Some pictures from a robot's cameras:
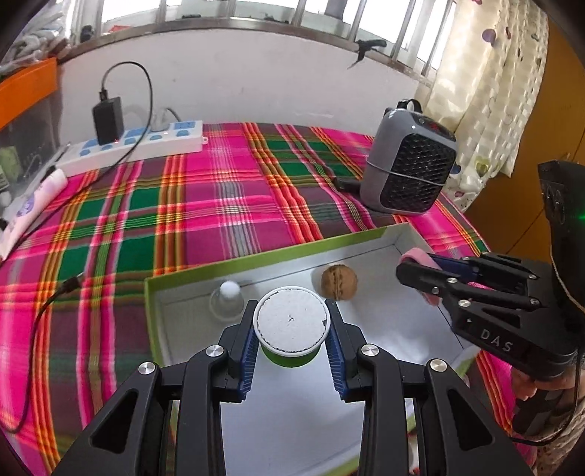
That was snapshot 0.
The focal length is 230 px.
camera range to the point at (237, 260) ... 148mm
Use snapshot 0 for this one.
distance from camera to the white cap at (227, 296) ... 134mm
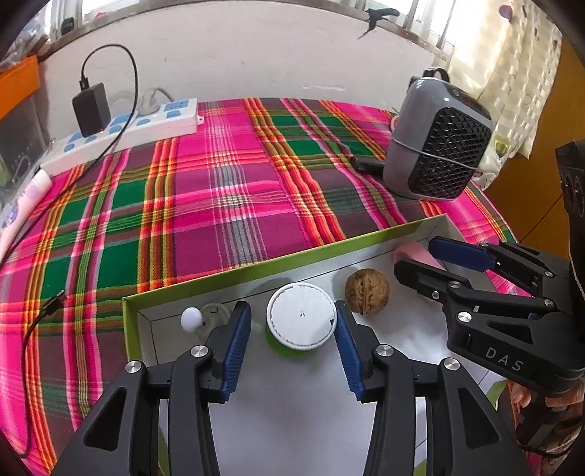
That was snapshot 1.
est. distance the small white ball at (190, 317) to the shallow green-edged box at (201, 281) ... 20mm
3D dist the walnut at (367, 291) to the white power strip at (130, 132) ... 302mm
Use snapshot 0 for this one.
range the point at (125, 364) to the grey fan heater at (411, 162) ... 316mm
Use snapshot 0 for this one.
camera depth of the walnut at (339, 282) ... 166mm
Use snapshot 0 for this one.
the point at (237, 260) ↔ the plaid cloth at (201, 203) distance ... 109mm
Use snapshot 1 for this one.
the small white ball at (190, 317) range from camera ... 102mm
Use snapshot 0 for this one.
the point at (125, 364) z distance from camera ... 108mm
